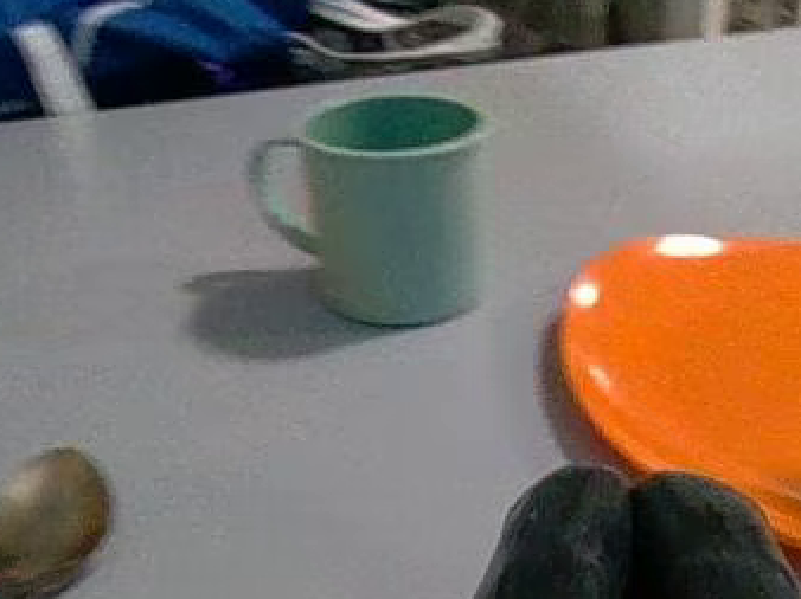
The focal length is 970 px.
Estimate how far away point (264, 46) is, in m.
0.73
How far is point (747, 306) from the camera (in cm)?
43.8
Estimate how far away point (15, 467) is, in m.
0.34
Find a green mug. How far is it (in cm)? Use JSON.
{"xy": [387, 162], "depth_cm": 38.2}
